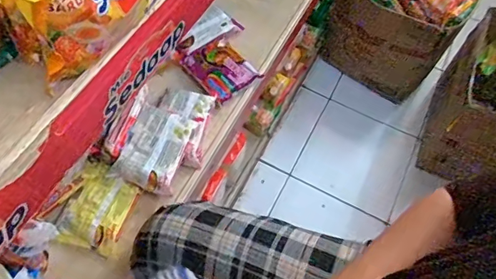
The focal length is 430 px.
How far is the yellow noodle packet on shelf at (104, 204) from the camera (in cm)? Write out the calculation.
Edges: (106, 164), (73, 245)
Physical span: about 13.3 cm
Span in pixels = sqrt((106 - 73)^2 + (245 - 164)^2) = 87 px
Depth = focal length * physical span / span in pixels = 430 * 13.3 / 87 = 65.7 cm
